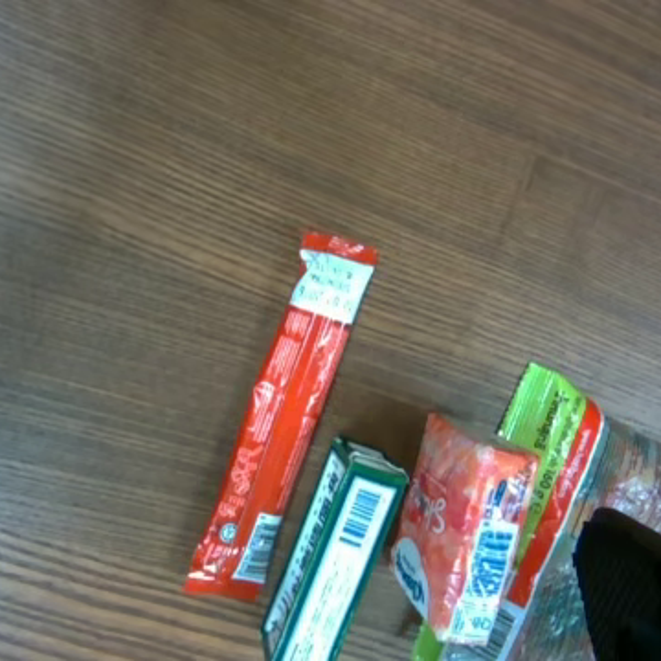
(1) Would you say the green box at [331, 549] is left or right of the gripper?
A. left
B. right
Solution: B.
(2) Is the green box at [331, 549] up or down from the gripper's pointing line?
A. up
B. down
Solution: B.
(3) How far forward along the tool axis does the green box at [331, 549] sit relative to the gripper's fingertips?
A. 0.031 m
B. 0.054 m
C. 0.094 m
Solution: C.
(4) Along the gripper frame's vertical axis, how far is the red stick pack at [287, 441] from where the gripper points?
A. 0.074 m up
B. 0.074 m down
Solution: B.
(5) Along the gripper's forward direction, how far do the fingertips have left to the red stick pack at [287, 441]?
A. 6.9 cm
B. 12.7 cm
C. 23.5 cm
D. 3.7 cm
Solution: B.
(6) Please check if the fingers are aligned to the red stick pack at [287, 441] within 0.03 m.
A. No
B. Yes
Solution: A.
